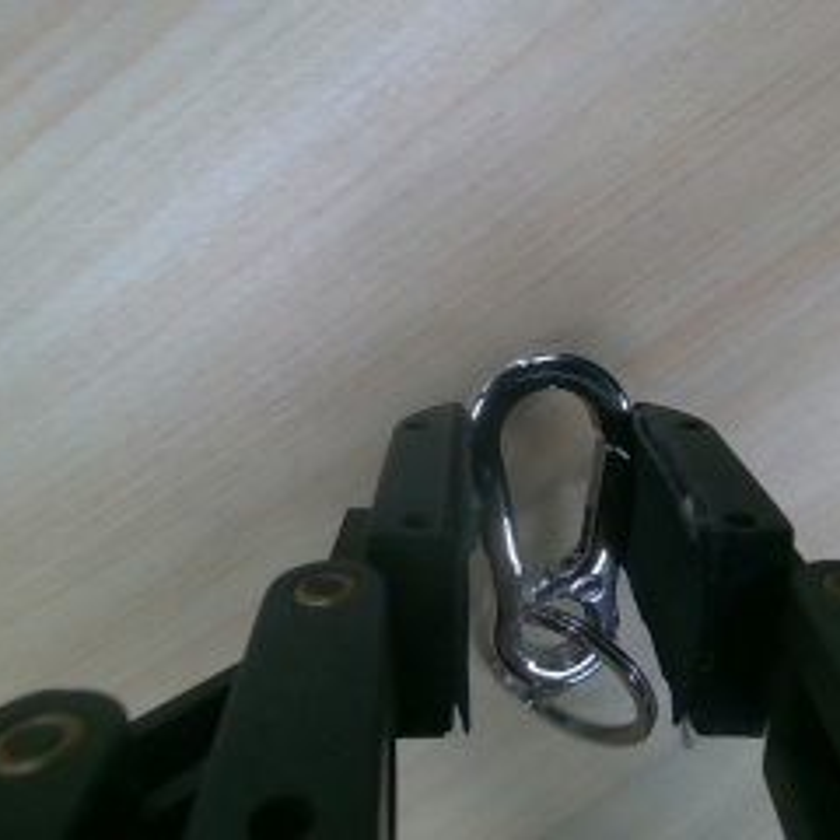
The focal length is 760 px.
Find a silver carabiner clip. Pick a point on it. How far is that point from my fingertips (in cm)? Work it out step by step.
Where the fingertips would meet: at (545, 463), depth ≈ 11.2 cm
Silver carabiner clip: at (544, 670), depth ≈ 9.9 cm
Forward = object depth − fingertip depth = 9.9 − 11.2 = -1.3 cm
Right of the fingertips ≈ -0.1 cm
Down from the fingertips ≈ 2.6 cm
Straight-line distance = √(forward² + right² + down²) = √((-1.3)² + (-0.1)² + 2.6²) = 2.9 cm
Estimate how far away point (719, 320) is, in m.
0.117
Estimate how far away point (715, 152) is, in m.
0.111
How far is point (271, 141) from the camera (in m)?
0.107
